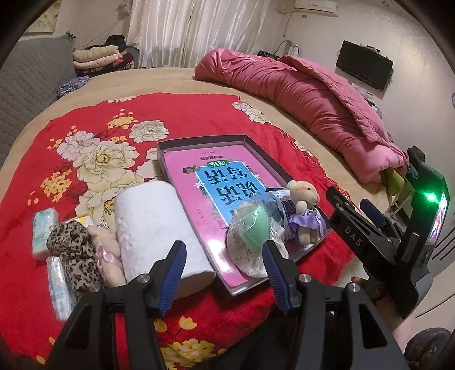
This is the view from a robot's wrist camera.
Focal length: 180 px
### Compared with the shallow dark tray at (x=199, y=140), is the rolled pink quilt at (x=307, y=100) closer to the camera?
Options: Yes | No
No

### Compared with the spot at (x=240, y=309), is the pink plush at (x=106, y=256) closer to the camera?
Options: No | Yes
Yes

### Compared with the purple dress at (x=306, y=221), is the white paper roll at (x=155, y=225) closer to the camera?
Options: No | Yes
Yes

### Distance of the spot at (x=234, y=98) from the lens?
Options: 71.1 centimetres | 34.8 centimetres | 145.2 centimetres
71.1 centimetres

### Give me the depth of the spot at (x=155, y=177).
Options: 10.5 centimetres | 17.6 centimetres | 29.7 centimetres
29.7 centimetres

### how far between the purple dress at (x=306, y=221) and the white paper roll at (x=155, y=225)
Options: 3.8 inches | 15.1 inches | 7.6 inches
7.6 inches

